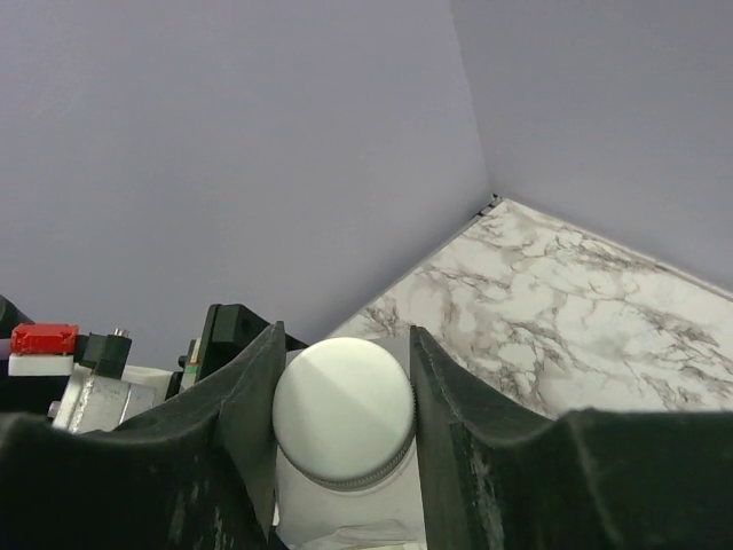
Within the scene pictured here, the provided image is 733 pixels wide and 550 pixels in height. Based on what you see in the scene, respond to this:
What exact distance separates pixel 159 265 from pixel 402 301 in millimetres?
400

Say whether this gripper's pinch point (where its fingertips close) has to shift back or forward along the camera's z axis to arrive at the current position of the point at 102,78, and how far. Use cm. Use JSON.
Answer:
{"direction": "forward", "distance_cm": 34.2}

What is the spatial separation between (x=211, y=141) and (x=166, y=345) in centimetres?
31.4

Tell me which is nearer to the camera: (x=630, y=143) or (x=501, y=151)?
(x=630, y=143)

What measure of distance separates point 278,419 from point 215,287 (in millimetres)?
602

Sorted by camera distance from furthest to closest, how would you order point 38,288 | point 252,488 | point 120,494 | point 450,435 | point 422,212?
1. point 422,212
2. point 38,288
3. point 252,488
4. point 450,435
5. point 120,494

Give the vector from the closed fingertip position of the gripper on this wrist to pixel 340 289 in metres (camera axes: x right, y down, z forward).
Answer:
(-0.048, 0.001, 0.674)

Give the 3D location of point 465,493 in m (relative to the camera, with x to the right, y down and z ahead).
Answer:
(0.014, 0.032, 0.067)

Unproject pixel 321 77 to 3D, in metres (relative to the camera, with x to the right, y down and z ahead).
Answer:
(-0.069, -0.282, 0.628)

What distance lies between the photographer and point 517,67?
26.39 inches

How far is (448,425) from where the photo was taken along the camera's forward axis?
0.08 metres

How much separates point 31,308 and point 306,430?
59.9cm

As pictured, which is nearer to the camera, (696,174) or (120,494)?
(120,494)

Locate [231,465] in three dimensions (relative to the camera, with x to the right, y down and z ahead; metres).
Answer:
(-0.027, 0.037, 0.087)

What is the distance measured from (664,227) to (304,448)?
697 millimetres

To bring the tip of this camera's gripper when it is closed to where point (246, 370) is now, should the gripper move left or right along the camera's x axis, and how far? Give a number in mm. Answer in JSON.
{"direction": "left", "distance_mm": 23}

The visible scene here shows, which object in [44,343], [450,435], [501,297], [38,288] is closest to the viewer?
[450,435]

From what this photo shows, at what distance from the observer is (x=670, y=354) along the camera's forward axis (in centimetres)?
58.1

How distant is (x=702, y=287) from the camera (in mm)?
628

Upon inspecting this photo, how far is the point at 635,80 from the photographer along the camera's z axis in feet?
1.76

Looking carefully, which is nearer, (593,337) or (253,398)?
(253,398)

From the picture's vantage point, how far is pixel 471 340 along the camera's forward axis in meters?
0.70

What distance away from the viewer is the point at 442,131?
791 millimetres

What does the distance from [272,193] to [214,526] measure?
62.2cm

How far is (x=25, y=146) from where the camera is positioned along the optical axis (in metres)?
0.48

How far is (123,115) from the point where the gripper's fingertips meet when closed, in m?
0.51

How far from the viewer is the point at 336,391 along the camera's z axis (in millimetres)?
120
